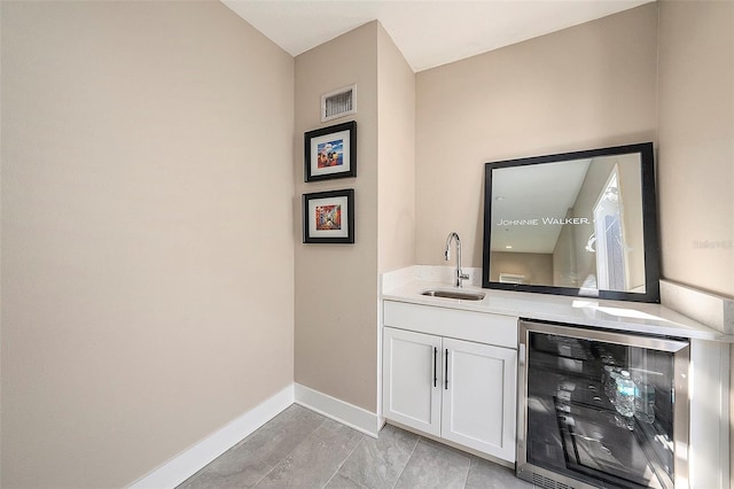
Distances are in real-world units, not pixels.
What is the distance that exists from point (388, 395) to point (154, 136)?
6.48ft

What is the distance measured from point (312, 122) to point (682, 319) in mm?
2365

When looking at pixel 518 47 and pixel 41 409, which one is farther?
pixel 518 47

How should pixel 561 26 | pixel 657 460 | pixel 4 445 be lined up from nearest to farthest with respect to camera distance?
pixel 4 445, pixel 657 460, pixel 561 26

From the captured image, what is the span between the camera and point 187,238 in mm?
1452

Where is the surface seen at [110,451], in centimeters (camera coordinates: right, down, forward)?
(-113, 91, 117)

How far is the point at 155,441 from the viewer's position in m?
1.32

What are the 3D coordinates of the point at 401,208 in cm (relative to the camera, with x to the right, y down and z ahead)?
(27, -28, 208)

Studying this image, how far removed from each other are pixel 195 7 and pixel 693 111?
2.59 meters

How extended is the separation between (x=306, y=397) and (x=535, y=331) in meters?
1.65

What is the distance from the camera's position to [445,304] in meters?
1.54

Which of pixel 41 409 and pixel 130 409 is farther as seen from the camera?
pixel 130 409

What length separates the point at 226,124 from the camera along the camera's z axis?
64.5 inches

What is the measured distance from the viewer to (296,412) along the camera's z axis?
77.9 inches

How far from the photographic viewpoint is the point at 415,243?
2.30 metres

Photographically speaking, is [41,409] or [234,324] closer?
[41,409]

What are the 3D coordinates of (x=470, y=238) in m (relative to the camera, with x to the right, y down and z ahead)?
(0.81, -0.05, 2.09)

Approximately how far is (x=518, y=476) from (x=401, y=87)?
2.57 metres

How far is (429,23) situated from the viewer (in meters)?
1.75

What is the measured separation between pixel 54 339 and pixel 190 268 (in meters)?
0.55

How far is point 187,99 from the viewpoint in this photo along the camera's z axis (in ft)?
4.76

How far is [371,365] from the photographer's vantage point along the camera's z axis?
1.77 meters

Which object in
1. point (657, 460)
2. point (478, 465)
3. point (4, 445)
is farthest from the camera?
point (478, 465)
